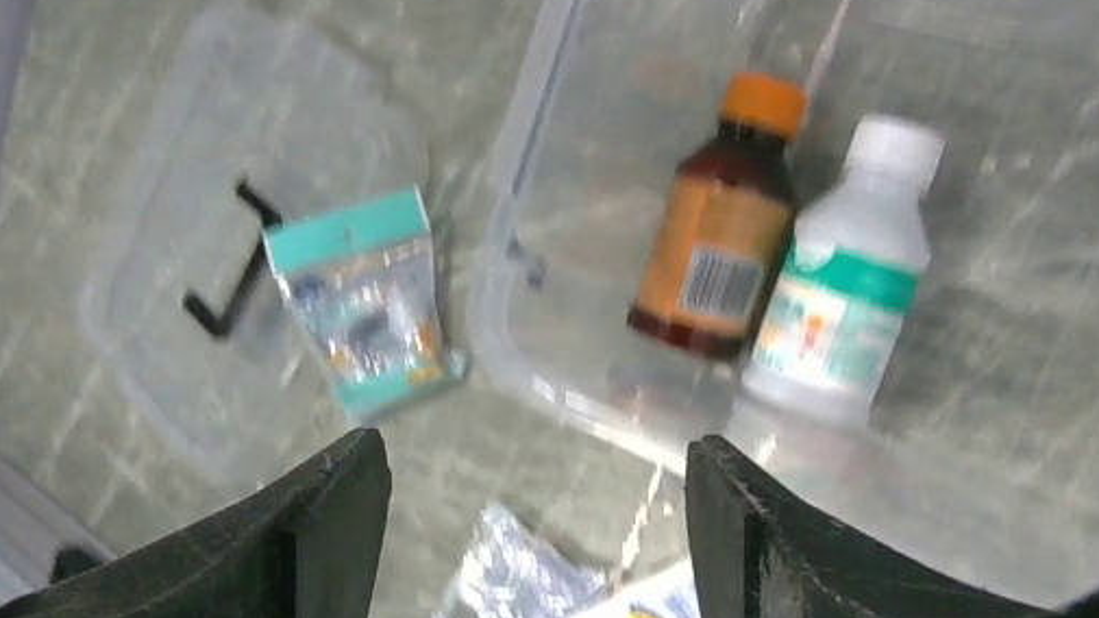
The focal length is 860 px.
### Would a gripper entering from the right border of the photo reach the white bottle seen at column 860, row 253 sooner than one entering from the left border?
Yes.

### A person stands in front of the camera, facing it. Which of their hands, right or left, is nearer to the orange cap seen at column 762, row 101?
Left.

